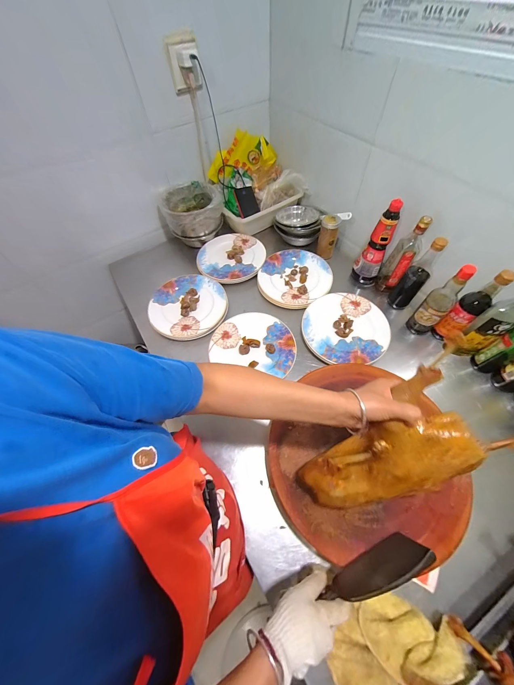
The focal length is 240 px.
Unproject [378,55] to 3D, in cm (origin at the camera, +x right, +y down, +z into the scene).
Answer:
(29.1, -68.6, 57.0)

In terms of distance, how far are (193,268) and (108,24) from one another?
704 mm

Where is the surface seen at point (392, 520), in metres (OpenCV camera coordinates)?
(0.262, 0.344, 0.463)

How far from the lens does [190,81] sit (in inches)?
28.61

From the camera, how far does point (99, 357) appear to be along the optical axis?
233mm

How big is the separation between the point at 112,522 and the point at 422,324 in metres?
0.806

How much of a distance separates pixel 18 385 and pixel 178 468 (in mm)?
157

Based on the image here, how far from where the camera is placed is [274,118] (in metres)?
0.941

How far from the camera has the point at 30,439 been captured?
0.519 feet

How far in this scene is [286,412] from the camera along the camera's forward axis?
1.129ft

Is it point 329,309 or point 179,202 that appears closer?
point 329,309

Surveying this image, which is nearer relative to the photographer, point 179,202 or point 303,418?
point 303,418

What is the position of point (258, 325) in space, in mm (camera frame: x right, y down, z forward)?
(3, -55, 765)

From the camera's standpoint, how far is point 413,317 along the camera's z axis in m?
0.712

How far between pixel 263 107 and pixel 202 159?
300mm

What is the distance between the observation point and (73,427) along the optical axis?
0.601ft

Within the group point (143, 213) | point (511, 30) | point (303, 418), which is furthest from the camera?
point (143, 213)

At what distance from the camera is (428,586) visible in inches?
18.25

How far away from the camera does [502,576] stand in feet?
1.512

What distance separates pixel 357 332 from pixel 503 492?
49.4 centimetres

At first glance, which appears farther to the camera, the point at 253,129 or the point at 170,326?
the point at 253,129

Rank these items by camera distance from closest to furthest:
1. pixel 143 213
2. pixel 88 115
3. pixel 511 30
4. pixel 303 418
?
1. pixel 303 418
2. pixel 511 30
3. pixel 88 115
4. pixel 143 213

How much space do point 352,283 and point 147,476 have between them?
91.3 cm
